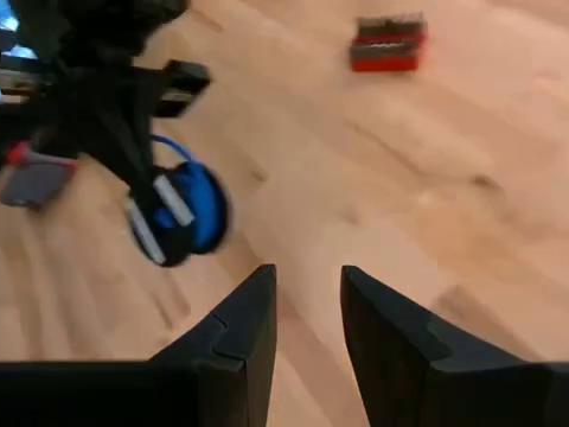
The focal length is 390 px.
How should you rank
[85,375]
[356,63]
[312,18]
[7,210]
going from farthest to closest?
[7,210], [312,18], [356,63], [85,375]

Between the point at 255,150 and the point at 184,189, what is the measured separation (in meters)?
0.159

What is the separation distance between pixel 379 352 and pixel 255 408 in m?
0.027

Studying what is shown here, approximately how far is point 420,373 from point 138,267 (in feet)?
1.183

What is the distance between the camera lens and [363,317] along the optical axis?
0.279ft

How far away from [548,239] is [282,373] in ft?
0.690

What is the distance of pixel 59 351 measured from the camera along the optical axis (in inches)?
14.54

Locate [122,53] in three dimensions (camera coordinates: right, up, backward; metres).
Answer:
(-0.109, 0.107, -0.252)

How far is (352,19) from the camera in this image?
41.8cm

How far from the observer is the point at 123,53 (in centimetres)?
25.3

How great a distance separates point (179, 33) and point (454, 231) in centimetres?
44.5

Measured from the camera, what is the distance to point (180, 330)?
1.094ft

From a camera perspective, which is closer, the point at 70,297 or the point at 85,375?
the point at 85,375

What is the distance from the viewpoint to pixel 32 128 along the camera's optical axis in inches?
20.83

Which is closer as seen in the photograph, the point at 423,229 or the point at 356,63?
the point at 423,229

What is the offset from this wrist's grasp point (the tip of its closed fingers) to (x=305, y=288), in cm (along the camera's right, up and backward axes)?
(0.9, -4.2, -20.0)

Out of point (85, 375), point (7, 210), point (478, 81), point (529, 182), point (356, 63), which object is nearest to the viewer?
point (85, 375)

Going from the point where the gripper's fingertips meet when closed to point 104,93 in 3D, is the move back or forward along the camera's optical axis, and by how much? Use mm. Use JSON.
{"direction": "forward", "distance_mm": 125}

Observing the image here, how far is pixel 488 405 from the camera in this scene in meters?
0.046

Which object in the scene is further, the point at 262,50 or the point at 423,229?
the point at 262,50

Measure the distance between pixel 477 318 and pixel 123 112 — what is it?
272mm

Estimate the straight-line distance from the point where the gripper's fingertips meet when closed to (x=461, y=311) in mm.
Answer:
199

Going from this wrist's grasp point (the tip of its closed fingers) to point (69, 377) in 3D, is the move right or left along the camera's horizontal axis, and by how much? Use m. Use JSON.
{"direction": "left", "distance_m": 0.027}

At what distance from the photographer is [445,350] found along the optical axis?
61mm

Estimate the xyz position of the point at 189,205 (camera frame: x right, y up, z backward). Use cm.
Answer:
(-6.0, 0.5, -24.0)

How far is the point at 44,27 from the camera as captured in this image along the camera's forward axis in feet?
0.736

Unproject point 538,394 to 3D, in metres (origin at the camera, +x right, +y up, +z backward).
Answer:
(0.025, -0.018, -0.038)
